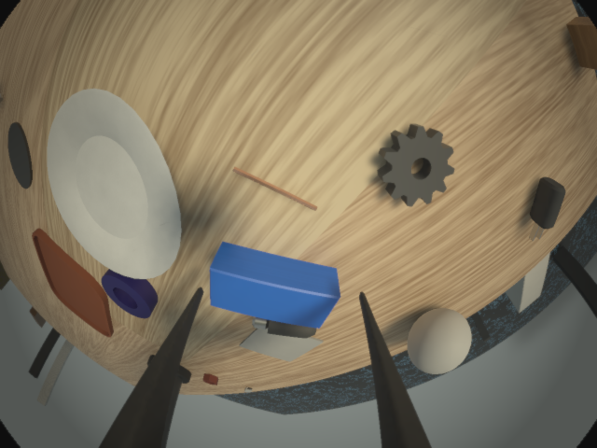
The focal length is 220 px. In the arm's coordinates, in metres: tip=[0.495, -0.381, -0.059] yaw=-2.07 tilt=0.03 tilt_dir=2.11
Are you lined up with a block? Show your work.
Block: pixel (272, 286)
Going straight down, the gripper lands at: (284, 250)
Error right in the image ≈ -0.005 m
Error up in the image ≈ -0.004 m
Image right, in the arm's axes = (cos(yaw), sin(yaw)) = (cos(-2.07), sin(-2.07)) = (-0.479, -0.878)
Image up, in the arm's axes = (-sin(yaw), cos(yaw)) = (0.878, -0.479)
Move = error right · image right + error up · image up = -0.005 · (-0.479, -0.878) + (-0.004) · (0.878, -0.479) = (-0.001, 0.006) m
Target = tip + move = (0.495, -0.381) + (-0.001, 0.006) = (0.494, -0.375) m
Length of the move = √((-0.001)² + 0.006²) = 0.006 m
Lined up (within 0.02 m)? 0.006 < 0.02, so yes
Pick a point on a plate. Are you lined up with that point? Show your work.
Plate: pixel (113, 185)
Going straight down, the gripper lands at: (284, 250)
Error right in the image ≈ -0.125 m
Error up in the image ≈ 0.054 m
Image right, in the arm's axes = (cos(yaw), sin(yaw)) = (cos(-2.07), sin(-2.07)) = (-0.479, -0.878)
Image up, in the arm's axes = (-sin(yaw), cos(yaw)) = (0.878, -0.479)
Move = error right · image right + error up · image up = -0.125 · (-0.479, -0.878) + 0.054 · (0.878, -0.479) = (0.107, 0.084) m
Target = tip + move = (0.495, -0.381) + (0.107, 0.084) = (0.602, -0.297) m
Length of the move = √(0.107² + 0.084²) = 0.136 m
Lined up (within 0.02 m)? 0.136 ≥ 0.02, so no
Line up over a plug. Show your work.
Plug: pixel (284, 329)
Going straight down, the gripper lands at: (284, 250)
Error right in the image ≈ -0.002 m
Error up in the image ≈ -0.068 m
Image right, in the arm's axes = (cos(yaw), sin(yaw)) = (cos(-2.07), sin(-2.07)) = (-0.479, -0.878)
Image up, in the arm's axes = (-sin(yaw), cos(yaw)) = (0.878, -0.479)
Move = error right · image right + error up · image up = -0.002 · (-0.479, -0.878) + (-0.068) · (0.878, -0.479) = (-0.059, 0.034) m
Target = tip + move = (0.495, -0.381) + (-0.059, 0.034) = (0.436, -0.347) m
Length of the move = √((-0.059)² + 0.034²) = 0.068 m
Lined up already (within 0.02 m)? 0.068 ≥ 0.02, so no
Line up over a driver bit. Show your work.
Driver bit: pixel (274, 189)
Going straight down, the gripper lands at: (284, 250)
Error right in the image ≈ -0.004 m
Error up in the image ≈ 0.045 m
Image right, in the arm's axes = (cos(yaw), sin(yaw)) = (cos(-2.07), sin(-2.07)) = (-0.479, -0.878)
Image up, in the arm's axes = (-sin(yaw), cos(yaw)) = (0.878, -0.479)
Move = error right · image right + error up · image up = -0.004 · (-0.479, -0.878) + 0.045 · (0.878, -0.479) = (0.041, -0.018) m
Target = tip + move = (0.495, -0.381) + (0.041, -0.018) = (0.536, -0.399) m
Length of the move = √(0.041² + (-0.018)²) = 0.045 m
Lined up already (within 0.02 m)? 0.045 ≥ 0.02, so no
